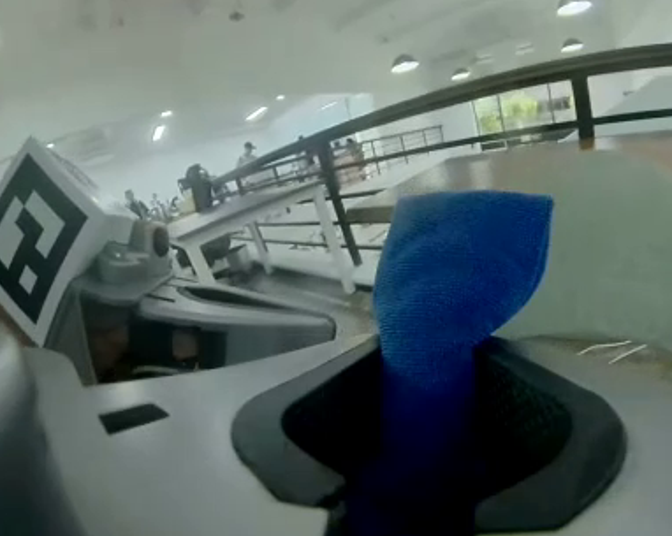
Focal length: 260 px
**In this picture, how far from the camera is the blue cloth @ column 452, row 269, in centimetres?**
Depth: 8.9 centimetres.

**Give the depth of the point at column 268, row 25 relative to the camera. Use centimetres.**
Around 347.6 centimetres.

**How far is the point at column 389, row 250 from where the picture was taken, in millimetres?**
The point at column 389, row 250 sits about 106 millimetres away.

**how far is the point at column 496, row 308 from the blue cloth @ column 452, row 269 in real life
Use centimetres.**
They're about 2.1 centimetres apart.

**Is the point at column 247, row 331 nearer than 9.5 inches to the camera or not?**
Yes.

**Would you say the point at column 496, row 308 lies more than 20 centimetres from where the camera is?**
No.

